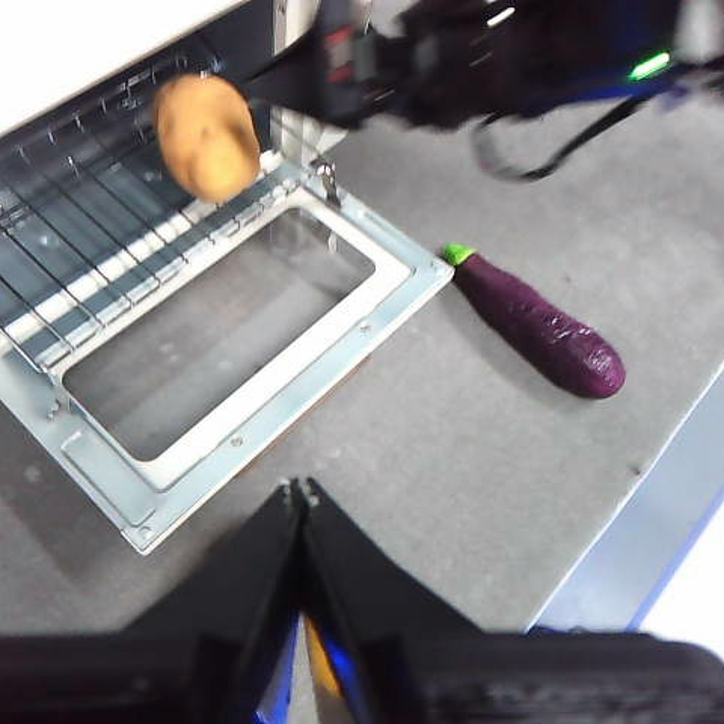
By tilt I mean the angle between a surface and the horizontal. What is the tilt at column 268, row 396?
Roughly 6°
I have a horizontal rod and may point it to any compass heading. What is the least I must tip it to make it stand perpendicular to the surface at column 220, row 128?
Roughly 49°
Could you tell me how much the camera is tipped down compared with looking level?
Roughly 59°
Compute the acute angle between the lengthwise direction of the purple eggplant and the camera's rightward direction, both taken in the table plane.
Roughly 46°
